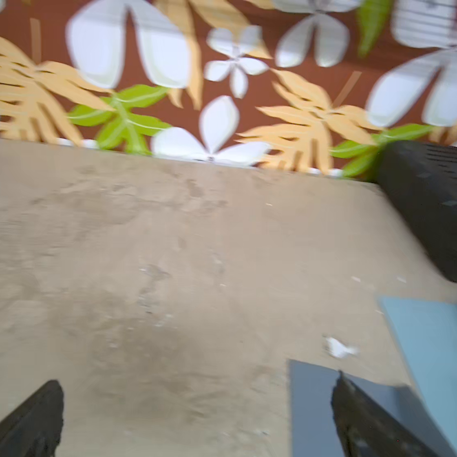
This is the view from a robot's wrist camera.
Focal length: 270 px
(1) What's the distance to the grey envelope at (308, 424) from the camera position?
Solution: 25.3 cm
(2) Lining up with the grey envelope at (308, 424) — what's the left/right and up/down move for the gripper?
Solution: right by 9.9 cm; down by 16.8 cm
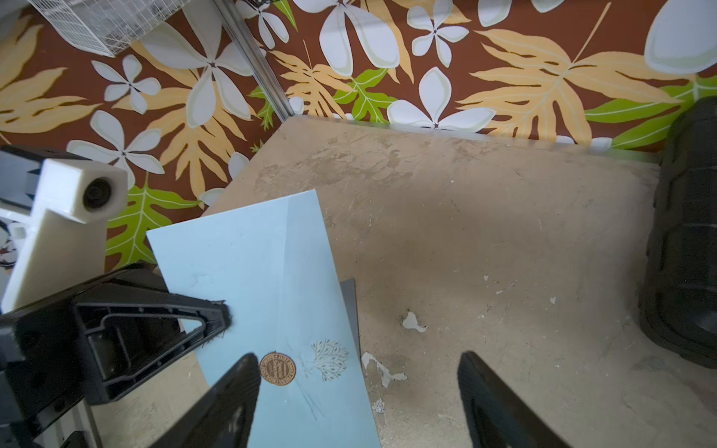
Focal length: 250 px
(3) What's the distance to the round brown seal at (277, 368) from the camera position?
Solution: 17.5 cm
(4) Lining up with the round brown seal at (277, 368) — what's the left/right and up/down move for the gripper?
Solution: left by 5.6 cm; down by 7.5 cm
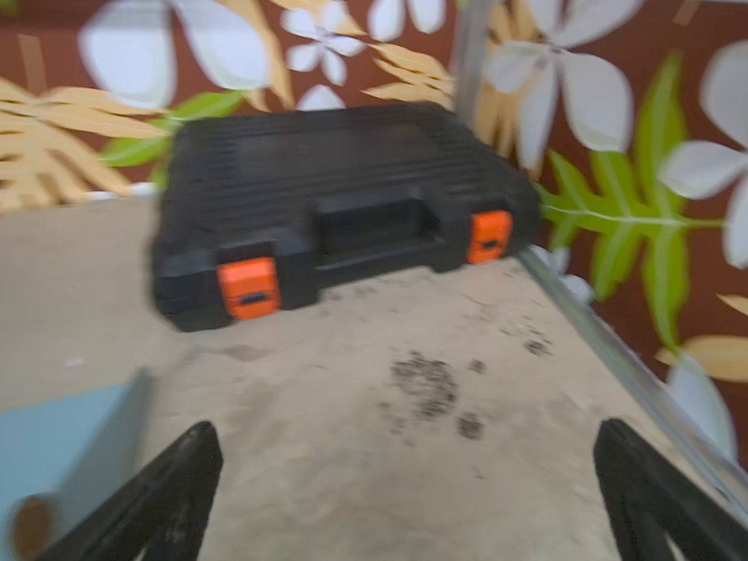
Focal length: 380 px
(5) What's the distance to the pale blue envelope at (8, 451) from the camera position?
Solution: 24.8 cm
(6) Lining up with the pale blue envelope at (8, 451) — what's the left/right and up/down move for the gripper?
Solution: left by 25.9 cm; down by 14.6 cm
